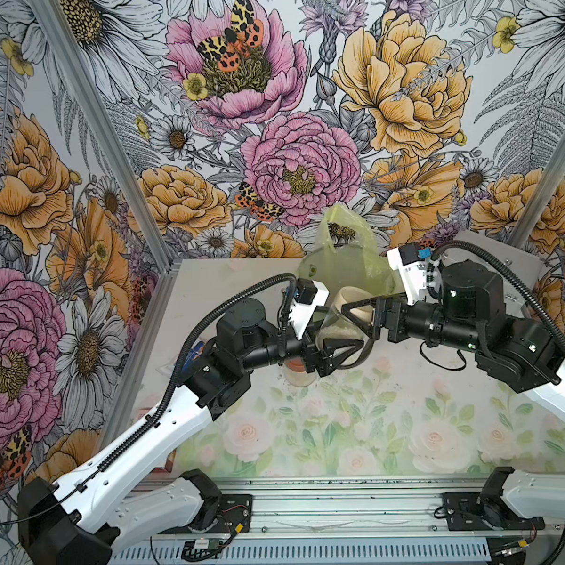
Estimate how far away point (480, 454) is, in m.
0.832
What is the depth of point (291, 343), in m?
0.572
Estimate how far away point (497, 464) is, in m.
0.823
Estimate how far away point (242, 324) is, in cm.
49.6
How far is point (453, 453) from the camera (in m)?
0.837
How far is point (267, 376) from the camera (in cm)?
95.4
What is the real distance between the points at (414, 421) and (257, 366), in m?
0.503
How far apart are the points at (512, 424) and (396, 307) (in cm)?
59.6
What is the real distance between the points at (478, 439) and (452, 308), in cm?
55.9
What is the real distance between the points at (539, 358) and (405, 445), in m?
0.517
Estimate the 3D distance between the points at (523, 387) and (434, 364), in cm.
13.2
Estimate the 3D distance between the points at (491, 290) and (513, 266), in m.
0.682
